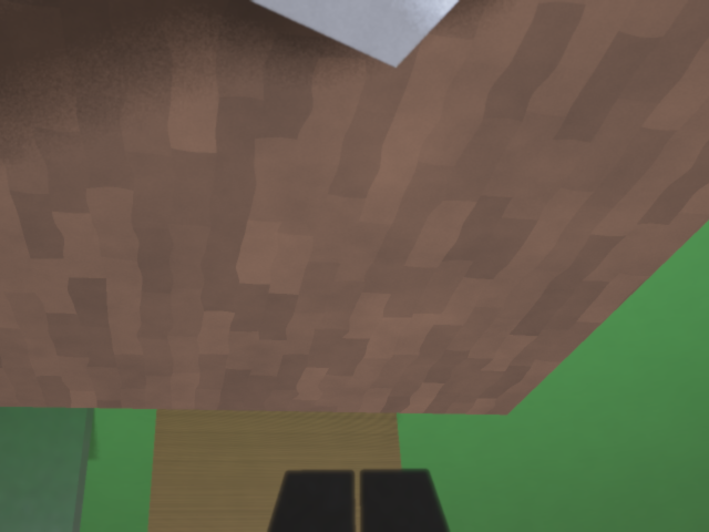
Checking: how far is the spot at pixel (x=358, y=253) from my camera right now?
A) 59.4 cm
B) 21.1 cm
C) 99.7 cm
D) 35.4 cm
D) 35.4 cm
Depth difference? the spot at pixel (x=573, y=398) vs. the spot at pixel (x=9, y=314).
A) 356.3 cm
B) 210.0 cm
B) 210.0 cm
I want to know how far the spot at pixel (x=324, y=21) is from the camera.
A) 30.8 cm
B) 16.1 cm
B) 16.1 cm
Is the spot at pixel (x=232, y=504) more in the foreground than the spot at pixel (x=92, y=234)?
A) No
B) Yes
A) No
How far into the scene is the spot at pixel (x=176, y=11), counting from the camera?
A) 32.9 cm
B) 23.0 cm
B) 23.0 cm
